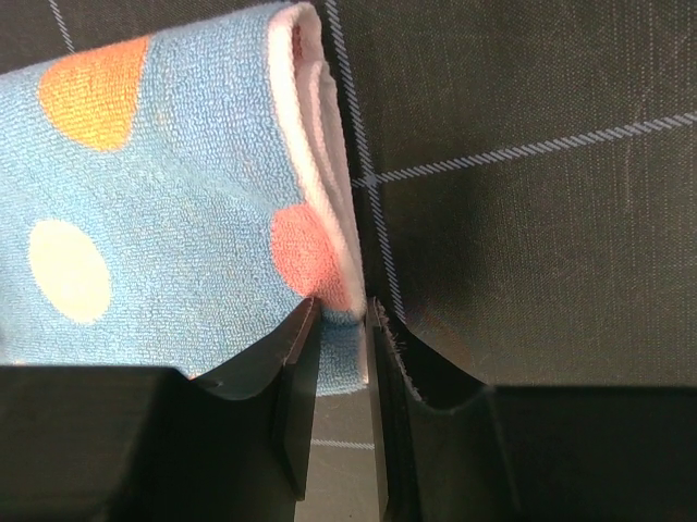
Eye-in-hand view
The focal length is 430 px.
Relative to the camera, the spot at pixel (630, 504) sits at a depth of 3 centimetres.
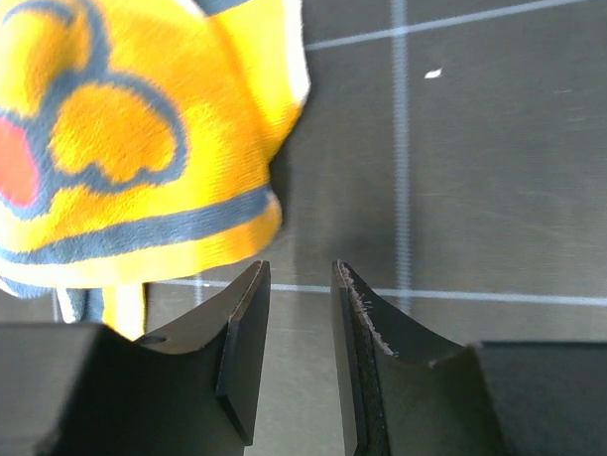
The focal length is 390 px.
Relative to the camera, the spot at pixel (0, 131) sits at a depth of 13 centimetres.
